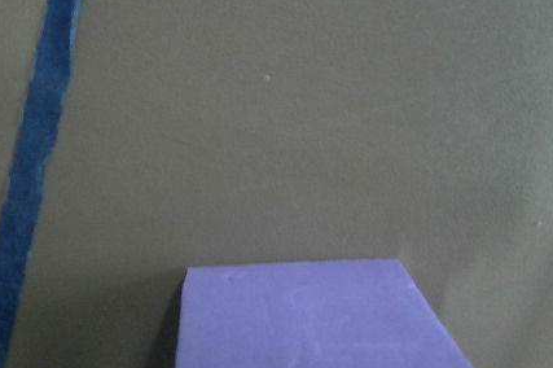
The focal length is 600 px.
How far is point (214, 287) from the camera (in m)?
0.156
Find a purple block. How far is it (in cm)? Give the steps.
Position in the image: (310, 340)
Edges: (179, 340), (452, 340)
Size in pixels = 452 - 179 = 273 px
Actual size ~ 6.0 cm
Distance = focal length * actual size / size in pixels = 600 * 6.0 / 273 = 13.2 cm
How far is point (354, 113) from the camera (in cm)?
16.2
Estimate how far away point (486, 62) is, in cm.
16.2
